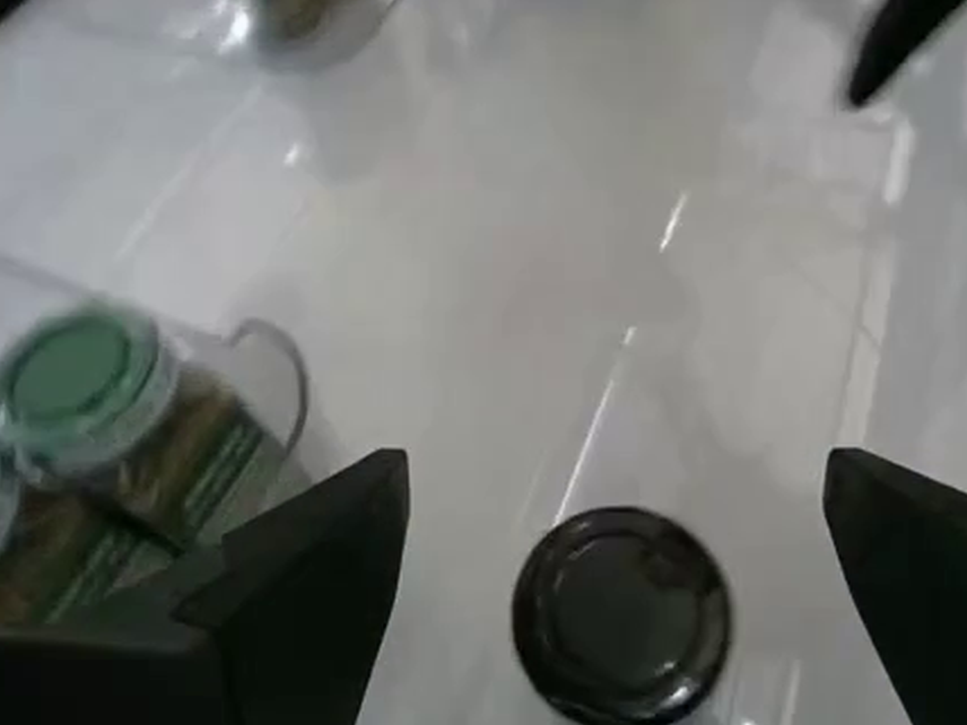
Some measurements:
> Side of the spice jar seen at (127, 430) with respect to the end effector: left or right? Format: JSON
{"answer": "left"}
> remaining gripper advance to the spice jar seen at (127, 430) (centimeters)? Format: JSON
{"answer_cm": 6.4}
